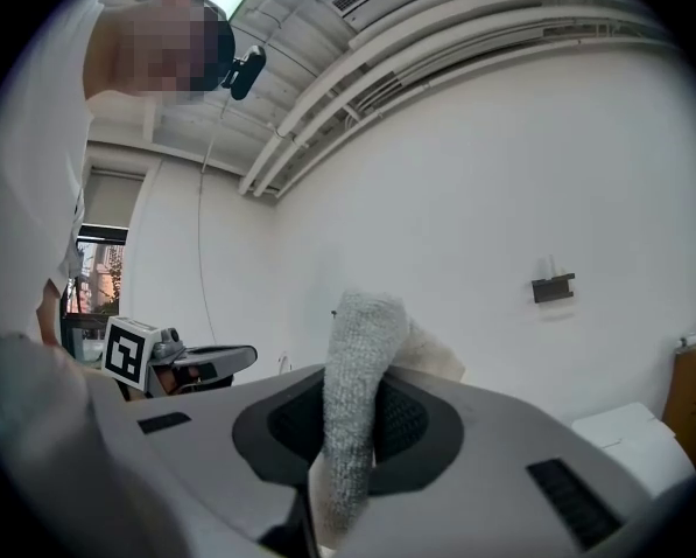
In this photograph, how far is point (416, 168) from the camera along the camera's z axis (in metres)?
1.022

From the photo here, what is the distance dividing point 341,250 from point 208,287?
1475mm

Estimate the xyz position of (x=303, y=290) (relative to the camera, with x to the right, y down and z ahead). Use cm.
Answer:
(-44.3, 11.2, 172.4)

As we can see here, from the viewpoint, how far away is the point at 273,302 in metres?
2.112

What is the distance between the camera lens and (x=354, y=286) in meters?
1.307

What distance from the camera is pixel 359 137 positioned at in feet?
4.555

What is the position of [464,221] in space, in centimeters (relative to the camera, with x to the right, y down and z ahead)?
(63.9, -31.5, 83.0)

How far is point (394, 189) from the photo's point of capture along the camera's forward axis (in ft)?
3.712

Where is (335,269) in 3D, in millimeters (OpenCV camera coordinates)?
(-107, -82, 1459)

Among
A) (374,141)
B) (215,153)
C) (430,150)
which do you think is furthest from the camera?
(215,153)

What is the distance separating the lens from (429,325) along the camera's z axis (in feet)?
3.046

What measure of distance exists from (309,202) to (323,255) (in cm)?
69.5

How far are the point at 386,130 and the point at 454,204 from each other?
36.95 inches

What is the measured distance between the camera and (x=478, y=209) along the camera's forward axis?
30.63 inches

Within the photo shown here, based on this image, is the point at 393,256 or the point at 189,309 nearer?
the point at 393,256

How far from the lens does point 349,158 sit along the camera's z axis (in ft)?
4.786

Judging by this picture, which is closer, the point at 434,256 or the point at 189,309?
the point at 434,256

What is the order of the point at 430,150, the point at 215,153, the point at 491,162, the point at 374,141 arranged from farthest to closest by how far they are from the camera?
the point at 215,153 > the point at 374,141 > the point at 430,150 > the point at 491,162

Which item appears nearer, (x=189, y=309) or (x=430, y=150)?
(x=430, y=150)

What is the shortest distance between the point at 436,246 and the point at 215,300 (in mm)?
2084

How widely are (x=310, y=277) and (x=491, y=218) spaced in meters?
1.473

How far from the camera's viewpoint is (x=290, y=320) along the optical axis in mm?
1842

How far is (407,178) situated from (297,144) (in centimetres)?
113.6
